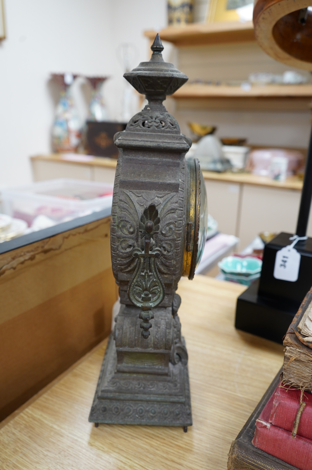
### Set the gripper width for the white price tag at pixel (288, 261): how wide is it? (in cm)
3.0 cm

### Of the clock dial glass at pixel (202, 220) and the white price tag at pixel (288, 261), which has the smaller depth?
the clock dial glass

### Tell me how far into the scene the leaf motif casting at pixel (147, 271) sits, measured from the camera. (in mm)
401 mm

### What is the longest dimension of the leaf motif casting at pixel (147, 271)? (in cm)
11.6 cm

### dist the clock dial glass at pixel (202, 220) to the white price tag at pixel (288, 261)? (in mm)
143 mm

